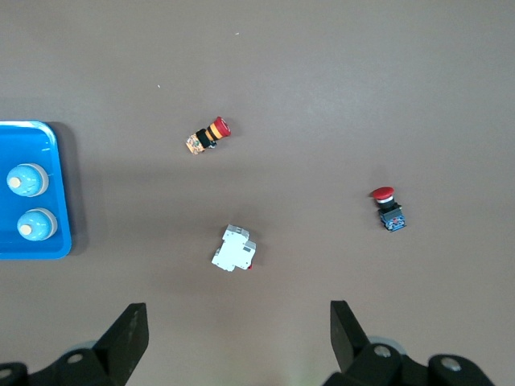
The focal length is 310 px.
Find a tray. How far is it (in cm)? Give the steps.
Position in the image: (48, 250)
Edges: (36, 121), (36, 259)
Apparent span = 259 - 121 = 138 px
Actual span ≈ 26.6 cm
Distance = focal length × actual span / apparent span = 310 × 26.6 / 138 = 59.8 cm
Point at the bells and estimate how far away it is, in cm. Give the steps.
Position in the image: (26, 179)
Edges: (27, 163), (27, 196)
Apparent span = 196 - 163 = 33 px
Actual span ≈ 6.2 cm
Distance = focal length × actual span / apparent span = 310 × 6.2 / 33 = 58.2 cm
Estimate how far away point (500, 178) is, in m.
0.572
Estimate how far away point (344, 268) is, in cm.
61.9
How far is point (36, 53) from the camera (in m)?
0.554
